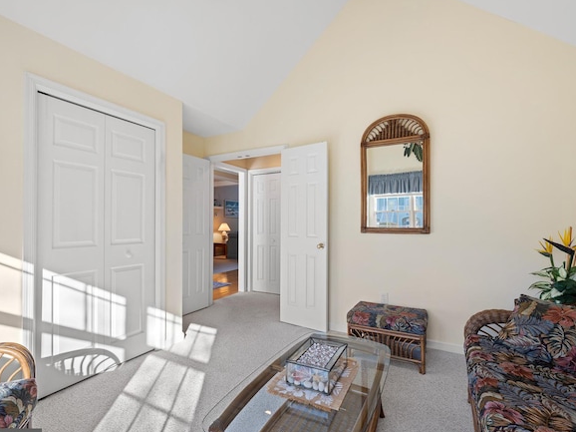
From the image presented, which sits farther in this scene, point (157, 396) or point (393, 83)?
point (393, 83)

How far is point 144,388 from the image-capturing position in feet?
7.19

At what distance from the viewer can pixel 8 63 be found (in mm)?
1914

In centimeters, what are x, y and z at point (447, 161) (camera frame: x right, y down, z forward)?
(152, -52, 290)

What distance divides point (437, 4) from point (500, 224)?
216 cm

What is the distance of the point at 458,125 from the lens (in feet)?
9.37

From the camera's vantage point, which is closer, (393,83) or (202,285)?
(393,83)

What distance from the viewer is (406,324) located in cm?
255

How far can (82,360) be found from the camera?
230 cm

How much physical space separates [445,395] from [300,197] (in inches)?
88.0

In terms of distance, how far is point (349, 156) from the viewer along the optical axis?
11.0ft

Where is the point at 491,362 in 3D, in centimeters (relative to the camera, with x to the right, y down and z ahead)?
(110, 79, 166)

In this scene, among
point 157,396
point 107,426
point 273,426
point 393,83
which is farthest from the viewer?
point 393,83

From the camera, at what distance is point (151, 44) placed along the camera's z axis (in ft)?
8.20

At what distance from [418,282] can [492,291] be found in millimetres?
608

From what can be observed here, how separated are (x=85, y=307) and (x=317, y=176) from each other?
2468mm

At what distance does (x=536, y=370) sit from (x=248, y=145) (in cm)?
350

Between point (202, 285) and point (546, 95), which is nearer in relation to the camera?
point (546, 95)

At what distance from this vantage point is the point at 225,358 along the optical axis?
8.77 feet

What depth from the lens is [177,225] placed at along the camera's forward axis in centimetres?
312

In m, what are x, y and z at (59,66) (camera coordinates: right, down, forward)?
(-1.65, -1.08, 2.16)

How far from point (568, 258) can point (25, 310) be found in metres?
3.85

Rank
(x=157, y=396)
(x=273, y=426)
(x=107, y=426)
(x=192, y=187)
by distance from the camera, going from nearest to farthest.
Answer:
1. (x=273, y=426)
2. (x=107, y=426)
3. (x=157, y=396)
4. (x=192, y=187)
